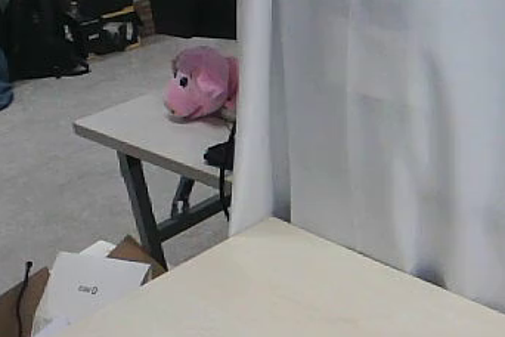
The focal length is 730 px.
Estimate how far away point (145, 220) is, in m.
1.405
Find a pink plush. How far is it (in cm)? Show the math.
Location: (203, 86)
Edge pixels: (196, 117), (210, 48)
Apparent size = sqrt((210 - 196)**2 + (117 - 48)**2) = 70 px
True size ~ 11.9 cm
Distance from the camera = focal length * true size / apparent size = 730 * 11.9 / 70 = 124.1 cm
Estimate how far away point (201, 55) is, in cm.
124.7
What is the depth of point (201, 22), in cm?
117.6
